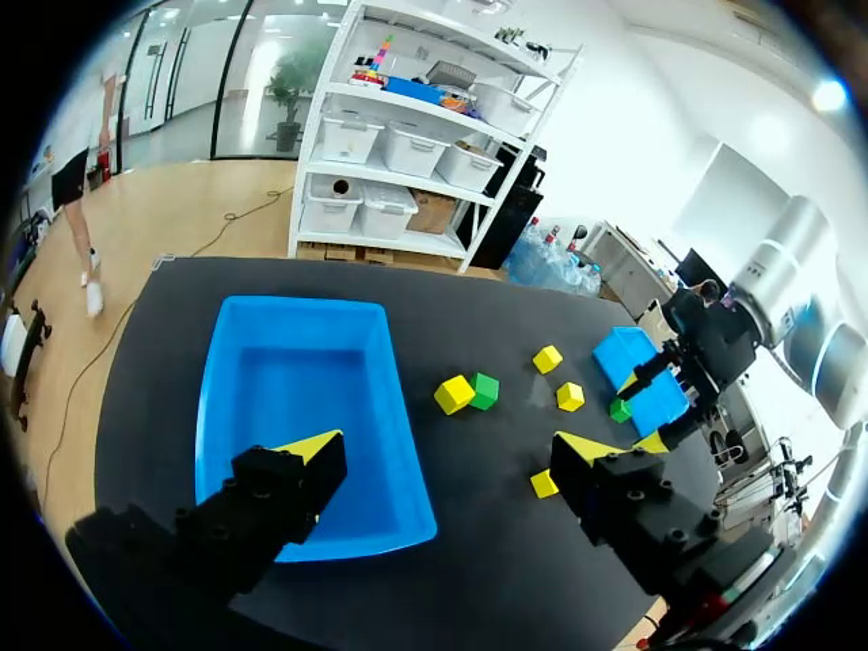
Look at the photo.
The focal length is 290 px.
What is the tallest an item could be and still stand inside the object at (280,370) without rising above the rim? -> 6.6 centimetres.
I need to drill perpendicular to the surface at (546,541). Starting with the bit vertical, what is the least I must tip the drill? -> 0 deg.
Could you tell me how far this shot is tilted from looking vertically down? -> 48 deg.
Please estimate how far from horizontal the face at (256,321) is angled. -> 88 deg.
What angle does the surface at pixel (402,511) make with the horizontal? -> 85 deg.
